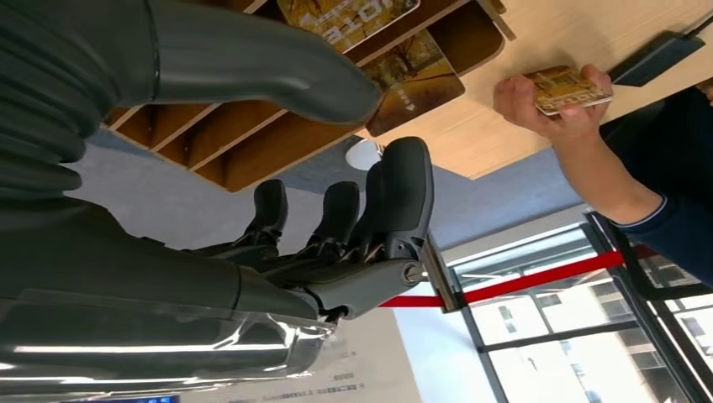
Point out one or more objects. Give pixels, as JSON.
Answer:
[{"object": "rack", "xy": [245, 143]}]

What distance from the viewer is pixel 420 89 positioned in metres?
0.200
